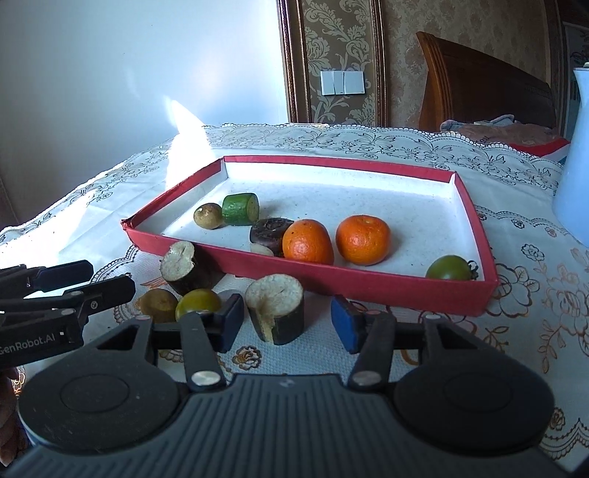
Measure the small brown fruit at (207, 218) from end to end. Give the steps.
Real size ≈ 2.6 cm
Endpoints: (206, 203), (209, 229)
Apparent size = √((209 − 206)² + (229 − 203)²) = 26 px
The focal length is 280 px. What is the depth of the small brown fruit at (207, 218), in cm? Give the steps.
Distance = focal length × real size / apparent size = 280 × 2.6 / 26 = 28.0 cm
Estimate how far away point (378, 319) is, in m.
0.088
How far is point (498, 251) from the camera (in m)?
0.200
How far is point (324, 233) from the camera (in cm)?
18.9
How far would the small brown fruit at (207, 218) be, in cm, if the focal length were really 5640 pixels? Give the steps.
Distance = focal length × real size / apparent size = 5640 × 2.6 / 26 = 564.0 cm
